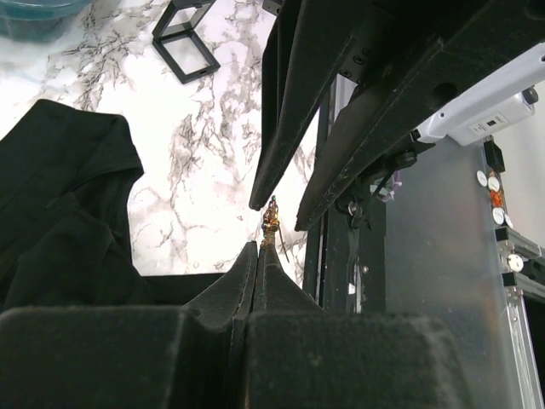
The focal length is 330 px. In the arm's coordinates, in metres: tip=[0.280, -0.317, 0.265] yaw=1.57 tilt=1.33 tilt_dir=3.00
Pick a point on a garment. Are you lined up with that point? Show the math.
Garment: at (71, 166)
Spot straight below the gripper: (148, 311)
Offset right in the picture ≈ -0.099 m
Offset up in the picture ≈ 0.131 m
Picture right, in the arm's axes = (cos(yaw), sin(yaw)) = (cos(1.57), sin(1.57)) = (0.001, 1.000)
Picture up, in the arm's axes = (-sin(yaw), cos(yaw)) = (-1.000, 0.001)
Move = offset right · picture right + offset up · picture up = -0.099 · (0.001, 1.000) + 0.131 · (-1.000, 0.001) = (-0.131, -0.099) m
Goal = tip + move = (0.280, -0.317) + (-0.131, -0.099) = (0.149, -0.416) m
Distance to move = √((-0.131)² + (-0.099)²) = 0.164 m
Lined up (within 0.02 m)? 0.164 ≥ 0.02, so no
